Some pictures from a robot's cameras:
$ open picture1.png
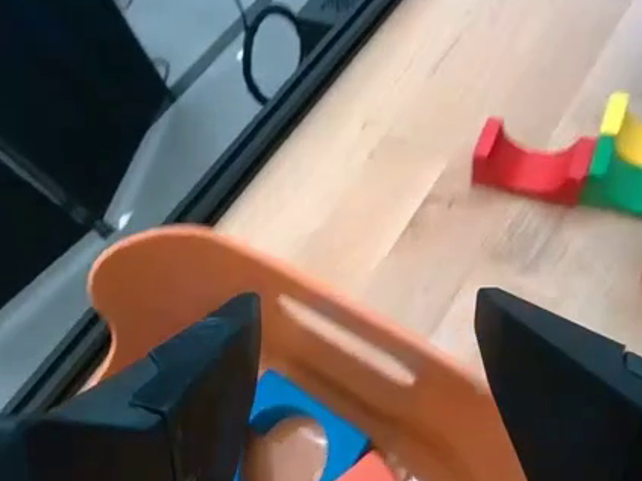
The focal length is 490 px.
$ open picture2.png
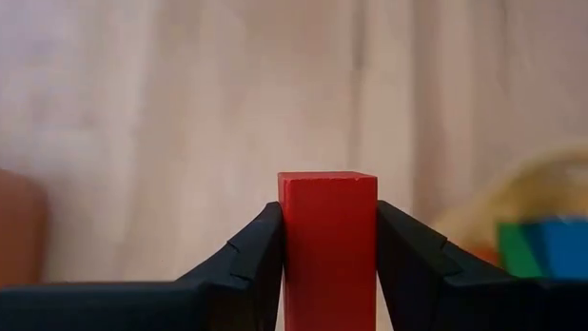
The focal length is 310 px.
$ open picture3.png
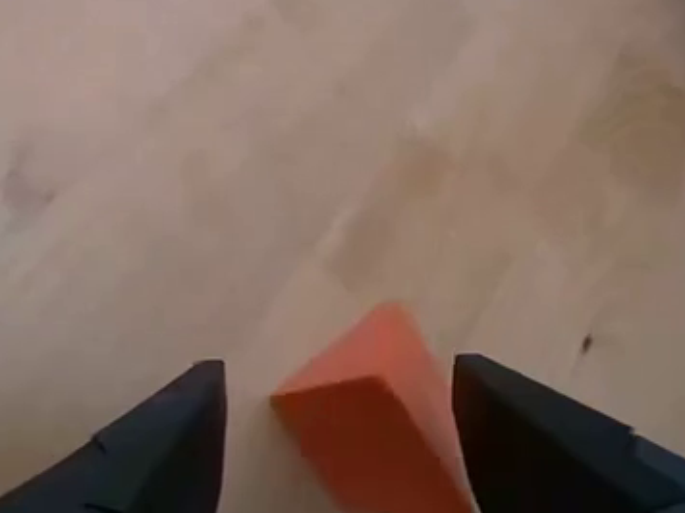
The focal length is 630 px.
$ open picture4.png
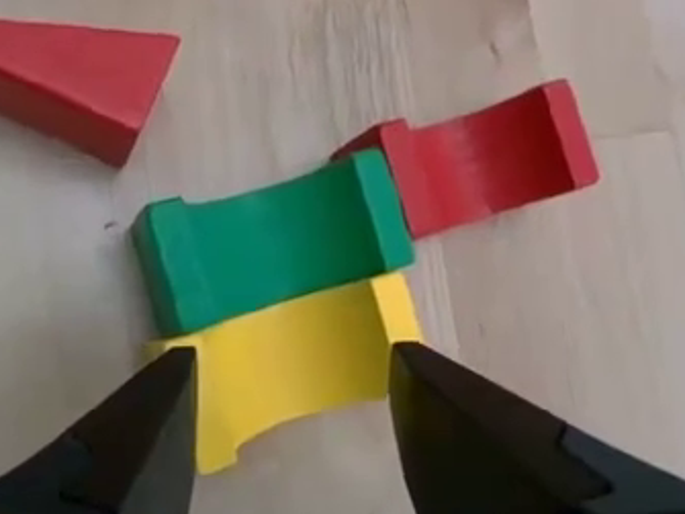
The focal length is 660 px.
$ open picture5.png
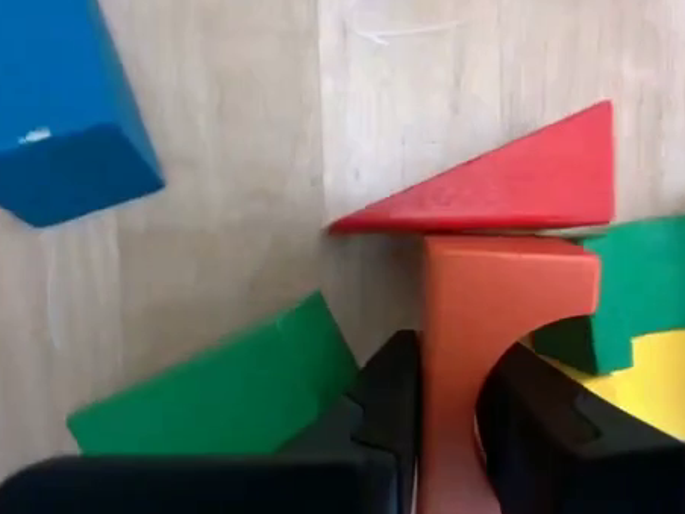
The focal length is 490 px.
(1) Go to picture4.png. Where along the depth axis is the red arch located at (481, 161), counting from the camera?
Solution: 195 mm
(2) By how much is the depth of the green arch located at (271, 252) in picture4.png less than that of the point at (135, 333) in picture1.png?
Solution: 53 mm
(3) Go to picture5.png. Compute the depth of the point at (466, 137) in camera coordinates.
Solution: 123 mm
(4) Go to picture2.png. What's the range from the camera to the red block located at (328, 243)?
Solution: 91 mm
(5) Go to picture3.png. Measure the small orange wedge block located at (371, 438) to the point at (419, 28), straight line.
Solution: 123 mm
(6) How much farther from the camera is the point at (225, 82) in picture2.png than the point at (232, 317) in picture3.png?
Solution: 153 mm
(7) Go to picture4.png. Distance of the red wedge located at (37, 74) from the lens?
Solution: 131 mm
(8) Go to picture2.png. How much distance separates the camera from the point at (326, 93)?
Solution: 267 mm
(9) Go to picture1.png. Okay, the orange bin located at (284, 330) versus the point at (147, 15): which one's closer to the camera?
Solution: The orange bin located at (284, 330)
